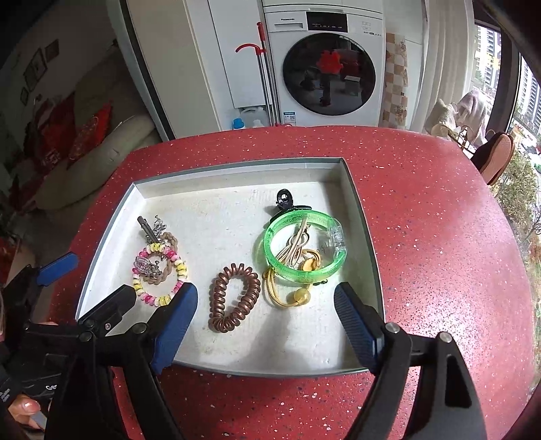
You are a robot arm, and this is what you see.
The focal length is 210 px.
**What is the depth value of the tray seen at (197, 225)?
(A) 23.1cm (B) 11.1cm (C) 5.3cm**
A

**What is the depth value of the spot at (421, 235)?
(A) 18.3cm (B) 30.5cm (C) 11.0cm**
A

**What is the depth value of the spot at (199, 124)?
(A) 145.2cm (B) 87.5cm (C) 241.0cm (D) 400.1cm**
B

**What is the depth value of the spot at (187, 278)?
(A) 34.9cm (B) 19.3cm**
B

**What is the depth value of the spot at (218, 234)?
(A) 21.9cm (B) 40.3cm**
A

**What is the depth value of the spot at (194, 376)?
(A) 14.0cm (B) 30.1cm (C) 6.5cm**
A

